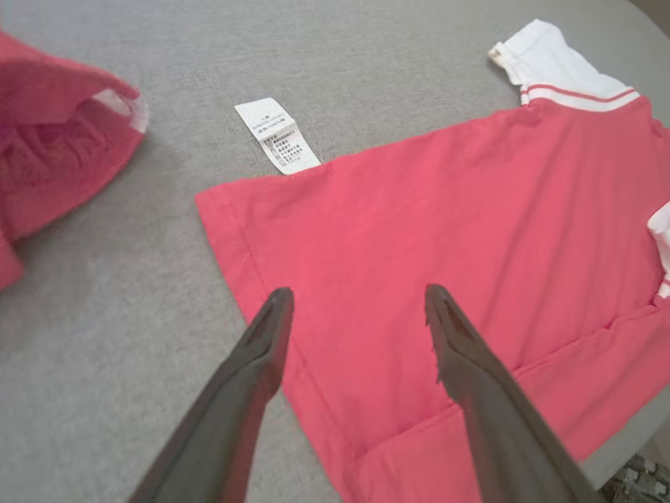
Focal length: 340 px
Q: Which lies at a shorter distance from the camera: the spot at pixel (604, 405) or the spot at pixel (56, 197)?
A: spot at pixel (56, 197)
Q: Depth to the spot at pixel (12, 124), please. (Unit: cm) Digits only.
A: 14.6
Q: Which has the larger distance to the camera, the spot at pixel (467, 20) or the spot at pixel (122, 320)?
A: spot at pixel (467, 20)
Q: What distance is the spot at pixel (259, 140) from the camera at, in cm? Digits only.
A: 21.2
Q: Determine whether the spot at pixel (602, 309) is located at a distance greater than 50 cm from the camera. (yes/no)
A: No.
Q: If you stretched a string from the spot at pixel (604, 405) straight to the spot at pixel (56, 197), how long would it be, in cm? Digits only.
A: 33.5
